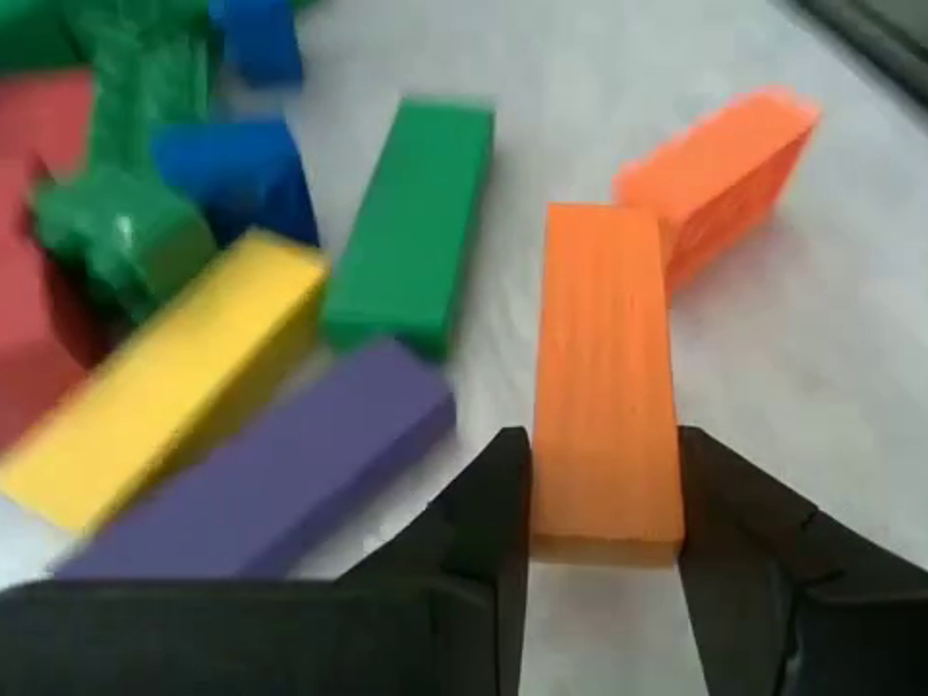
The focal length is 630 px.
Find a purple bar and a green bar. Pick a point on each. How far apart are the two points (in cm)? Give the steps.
Purple bar: at (267, 486), depth ≈ 11.8 cm
Green bar: at (408, 227), depth ≈ 16.2 cm
Difference in the image plane ≈ 6.1 cm
Depth difference = 16.2 − 11.8 = 4.4 cm
Total distance = √(difference in the image plane² + depth difference²) = √(6.1² + 4.4²) = 7.5 cm
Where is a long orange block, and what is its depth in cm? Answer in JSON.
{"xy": [606, 368], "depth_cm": 10.6}
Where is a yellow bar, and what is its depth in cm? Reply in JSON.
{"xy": [171, 395], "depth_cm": 12.6}
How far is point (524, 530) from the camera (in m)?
0.085
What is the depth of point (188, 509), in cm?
11.4
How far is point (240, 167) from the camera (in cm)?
14.6
